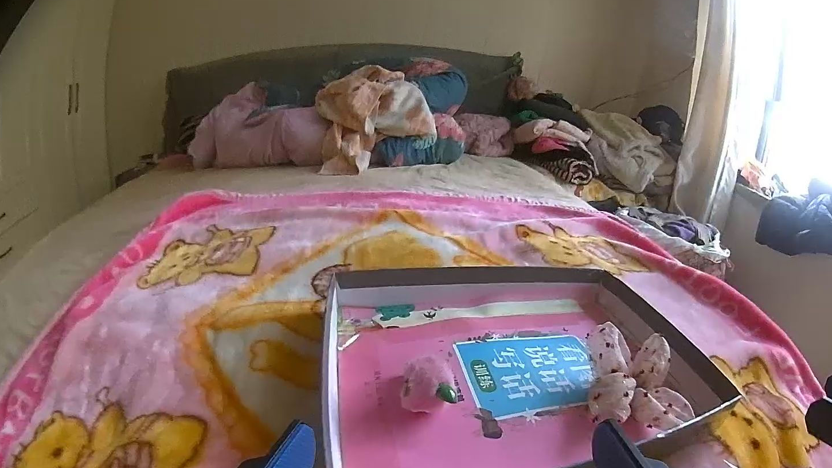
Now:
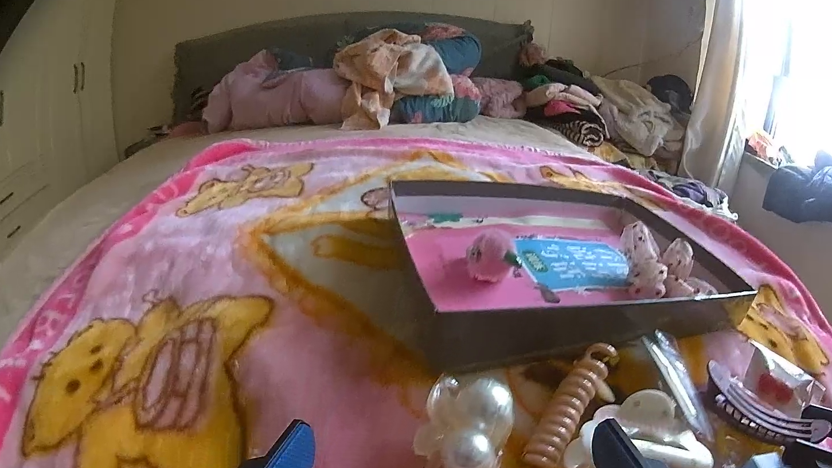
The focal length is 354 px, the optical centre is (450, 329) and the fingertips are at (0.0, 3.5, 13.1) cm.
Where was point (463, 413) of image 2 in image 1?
out of view
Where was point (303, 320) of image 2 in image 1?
[230, 456]
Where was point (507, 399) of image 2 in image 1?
out of view
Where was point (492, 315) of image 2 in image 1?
out of view
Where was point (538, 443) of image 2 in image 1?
out of view
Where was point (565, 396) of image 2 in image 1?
out of view
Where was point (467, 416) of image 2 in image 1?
out of view
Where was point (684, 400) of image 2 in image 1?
out of view
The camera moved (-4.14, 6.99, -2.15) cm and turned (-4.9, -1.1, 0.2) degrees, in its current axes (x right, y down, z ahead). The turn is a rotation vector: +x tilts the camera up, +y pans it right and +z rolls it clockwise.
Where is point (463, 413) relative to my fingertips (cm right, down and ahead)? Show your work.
In image 1: out of view, so can't triangulate
Depth by eye ≈ 13.7 cm
Right of the camera = (x - centre x) · depth / focal length = (463 - 450) · 13.7 / 354 = 0.5 cm
Down from the camera = (y - centre y) · depth / focal length = (413 - 329) · 13.7 / 354 = 3.3 cm
Offset = (right, down, depth) - fingertips = (0.5, 3.3, 13.7) - (0.0, 3.5, 13.1) = (0.5, -0.2, 0.6) cm
Would the fingertips close on that exact spot? maybe
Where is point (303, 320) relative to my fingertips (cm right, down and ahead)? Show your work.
In image 1: (230, 456)
Lens distortion: too large to triangulate
Depth by eye ≈ 21.0 cm
Right of the camera ≈ -9.3 cm
Down from the camera ≈ -0.6 cm
Offset = (right, down, depth) - fingertips = (-9.3, -0.6, 21.0) - (0.0, 3.5, 13.1) = (-9.3, -4.1, 7.9) cm
Would the fingertips close on that exact spot? no
